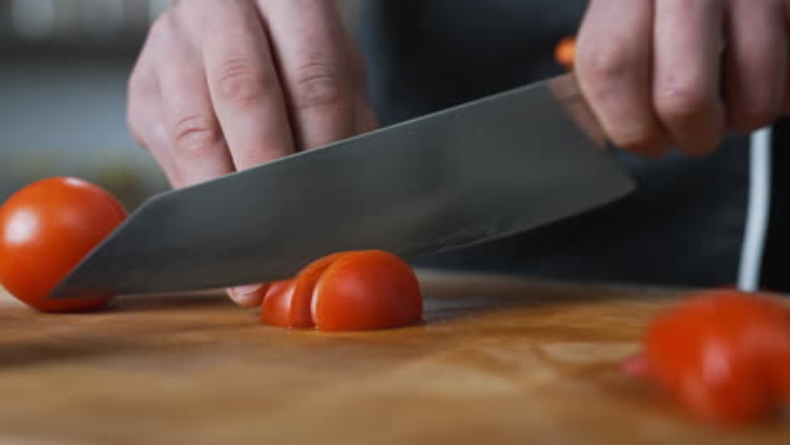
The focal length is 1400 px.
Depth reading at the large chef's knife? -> 48.7 cm
